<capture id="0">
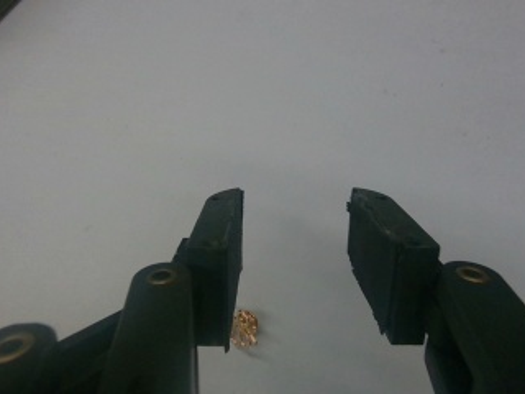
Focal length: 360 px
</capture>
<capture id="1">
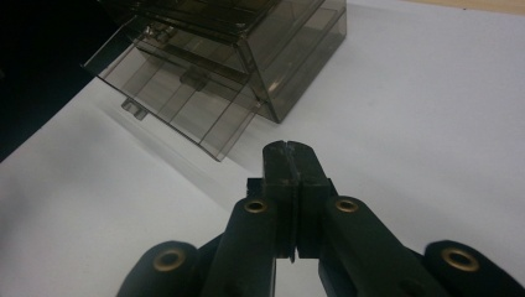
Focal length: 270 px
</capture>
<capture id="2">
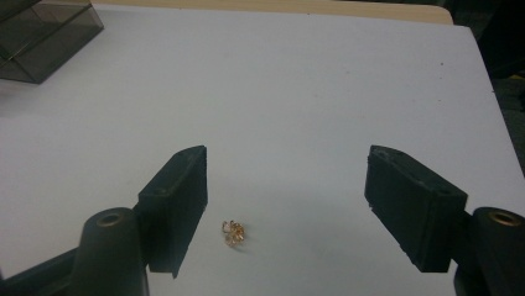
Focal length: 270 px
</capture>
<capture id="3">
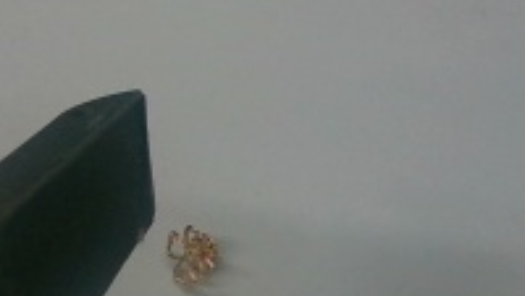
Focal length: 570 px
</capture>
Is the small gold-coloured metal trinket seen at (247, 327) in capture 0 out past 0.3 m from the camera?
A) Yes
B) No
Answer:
B
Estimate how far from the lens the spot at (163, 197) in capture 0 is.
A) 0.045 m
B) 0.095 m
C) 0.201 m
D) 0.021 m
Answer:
C
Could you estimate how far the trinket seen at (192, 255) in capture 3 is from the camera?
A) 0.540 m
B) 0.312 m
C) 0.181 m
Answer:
C
